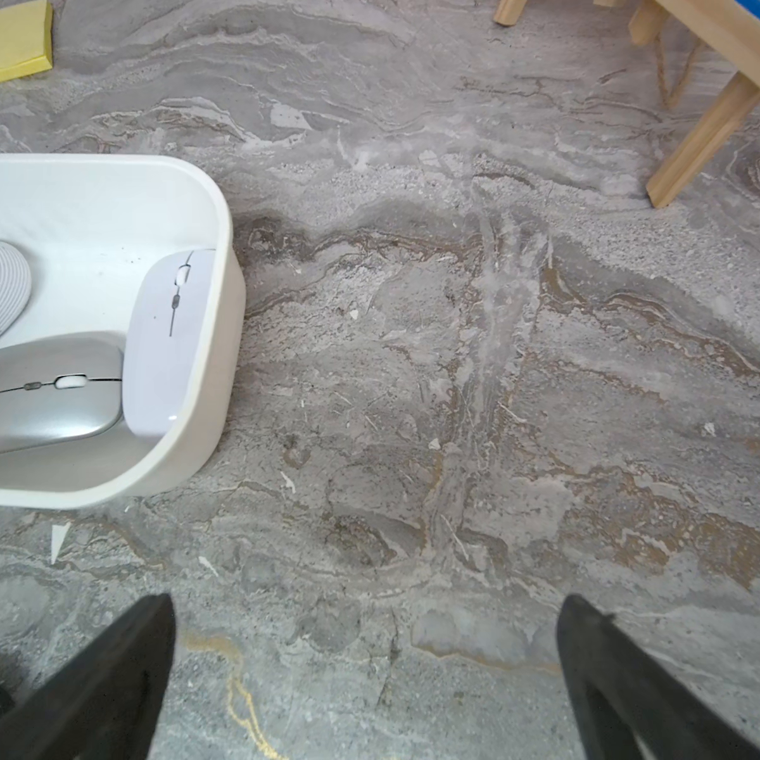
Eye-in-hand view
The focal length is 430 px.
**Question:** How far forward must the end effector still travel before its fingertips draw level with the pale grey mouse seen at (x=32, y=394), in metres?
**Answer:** 0.142 m

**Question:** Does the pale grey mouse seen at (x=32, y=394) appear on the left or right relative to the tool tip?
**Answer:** Left

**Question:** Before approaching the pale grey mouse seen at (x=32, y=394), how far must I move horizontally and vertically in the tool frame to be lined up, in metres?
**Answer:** 0.185 m to the left, then 0.027 m down

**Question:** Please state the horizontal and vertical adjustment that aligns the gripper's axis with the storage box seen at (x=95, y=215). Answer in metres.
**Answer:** 0.168 m to the left, then 0.052 m up

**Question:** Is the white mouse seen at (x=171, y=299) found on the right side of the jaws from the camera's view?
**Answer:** No

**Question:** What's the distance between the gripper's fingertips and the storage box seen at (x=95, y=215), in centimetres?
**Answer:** 27.6 cm

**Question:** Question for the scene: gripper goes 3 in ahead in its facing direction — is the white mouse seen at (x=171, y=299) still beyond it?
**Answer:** Yes

